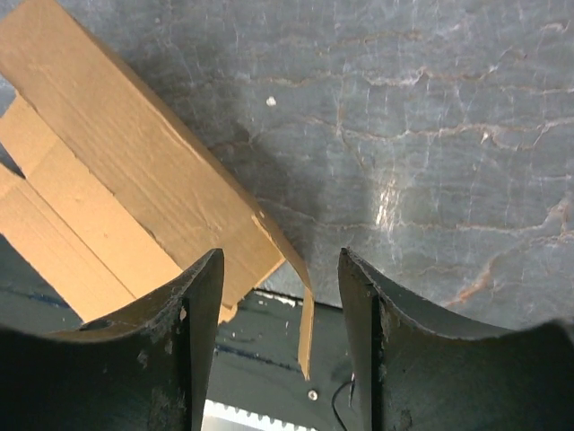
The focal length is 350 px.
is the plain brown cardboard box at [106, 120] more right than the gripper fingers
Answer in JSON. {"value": false}
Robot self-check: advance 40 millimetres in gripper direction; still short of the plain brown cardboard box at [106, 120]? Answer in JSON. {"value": true}
